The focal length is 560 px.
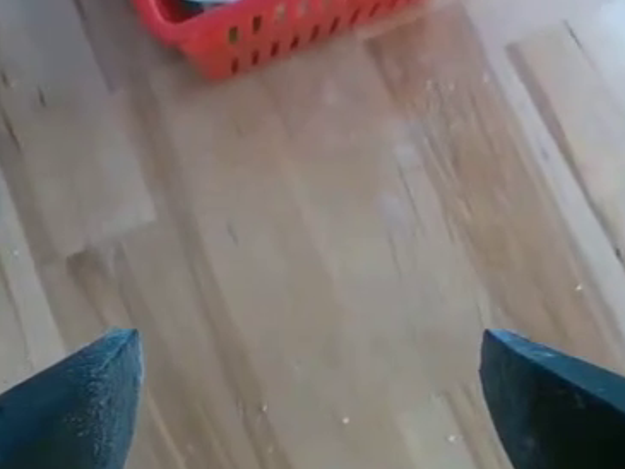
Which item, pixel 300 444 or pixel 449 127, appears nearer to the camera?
pixel 300 444

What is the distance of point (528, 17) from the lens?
20.3cm

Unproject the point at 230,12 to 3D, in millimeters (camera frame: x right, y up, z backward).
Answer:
(-21, 56, -140)

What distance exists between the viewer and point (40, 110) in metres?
0.186

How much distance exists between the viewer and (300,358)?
174 millimetres

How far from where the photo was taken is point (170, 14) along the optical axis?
0.155m

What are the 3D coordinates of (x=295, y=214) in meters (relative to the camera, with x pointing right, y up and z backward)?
(-0.006, 0.006, -0.184)

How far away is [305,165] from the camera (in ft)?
0.616

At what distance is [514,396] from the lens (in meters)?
0.096

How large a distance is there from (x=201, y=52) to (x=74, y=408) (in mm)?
110

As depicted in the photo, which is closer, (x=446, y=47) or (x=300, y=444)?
(x=300, y=444)

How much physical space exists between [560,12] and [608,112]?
0.039 metres

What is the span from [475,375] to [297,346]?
0.056 metres

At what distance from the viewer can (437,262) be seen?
0.183 m

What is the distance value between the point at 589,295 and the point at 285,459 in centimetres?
11.0

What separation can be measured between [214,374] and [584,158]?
0.141 m

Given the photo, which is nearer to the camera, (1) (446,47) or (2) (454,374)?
(2) (454,374)

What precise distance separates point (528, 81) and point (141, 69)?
0.438 feet

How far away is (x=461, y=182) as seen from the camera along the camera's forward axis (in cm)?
18.9

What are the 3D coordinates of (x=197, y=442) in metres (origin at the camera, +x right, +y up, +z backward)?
(-0.036, -0.065, -0.167)

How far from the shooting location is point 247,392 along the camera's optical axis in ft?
0.562
